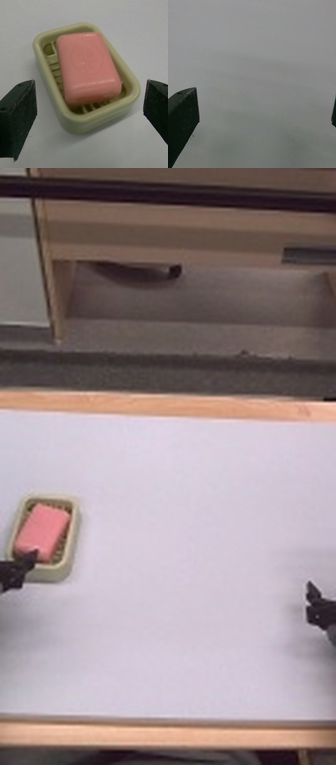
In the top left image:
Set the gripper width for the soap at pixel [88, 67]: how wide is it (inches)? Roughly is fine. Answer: 2 in
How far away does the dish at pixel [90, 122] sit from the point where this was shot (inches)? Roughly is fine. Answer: 6 in
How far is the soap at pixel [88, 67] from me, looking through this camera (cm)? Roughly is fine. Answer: 15 cm
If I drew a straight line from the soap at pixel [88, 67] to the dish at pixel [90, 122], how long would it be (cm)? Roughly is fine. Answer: 5 cm
